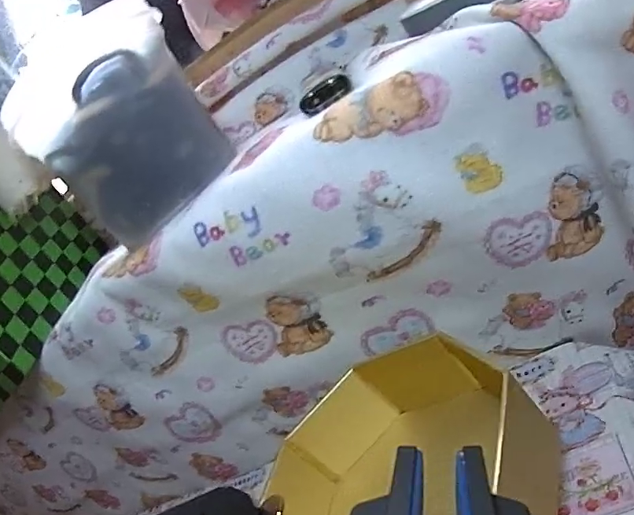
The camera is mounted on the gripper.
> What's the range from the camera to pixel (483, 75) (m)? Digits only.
0.152
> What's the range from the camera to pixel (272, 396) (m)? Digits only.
0.242
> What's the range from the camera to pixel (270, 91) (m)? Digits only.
0.268
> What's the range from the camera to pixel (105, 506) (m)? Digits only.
0.328
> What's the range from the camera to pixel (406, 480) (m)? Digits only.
0.096
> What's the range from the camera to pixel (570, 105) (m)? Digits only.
0.153
